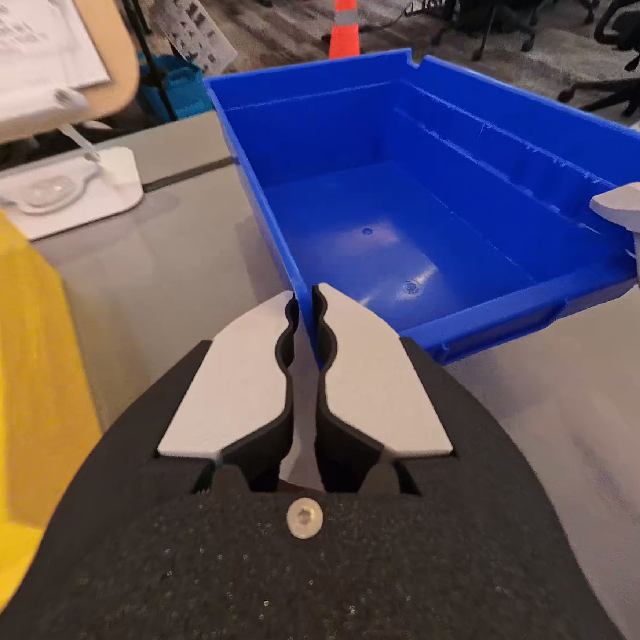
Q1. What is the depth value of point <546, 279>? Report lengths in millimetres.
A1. Approximately 229 mm.

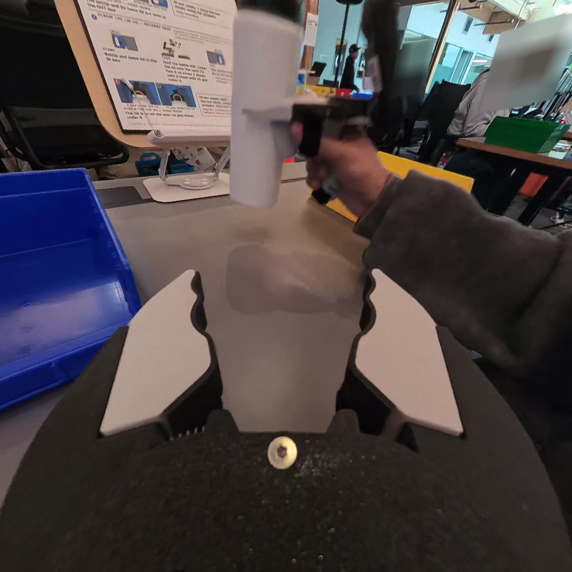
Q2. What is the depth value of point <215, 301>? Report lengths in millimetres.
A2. Approximately 304 mm.

